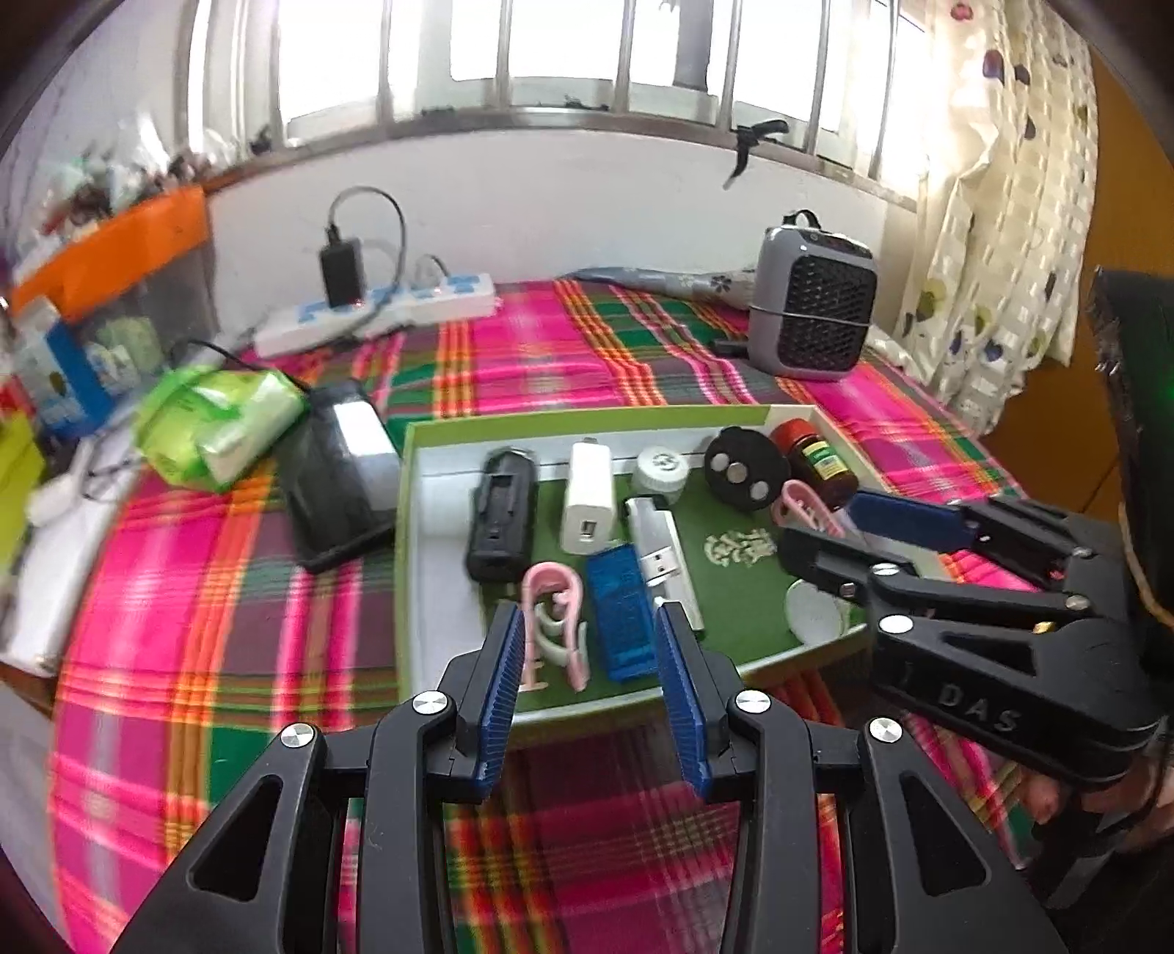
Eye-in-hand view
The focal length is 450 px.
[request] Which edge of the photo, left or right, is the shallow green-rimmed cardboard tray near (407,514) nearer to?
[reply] left
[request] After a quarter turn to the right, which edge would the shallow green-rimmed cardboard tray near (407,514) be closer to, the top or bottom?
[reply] top
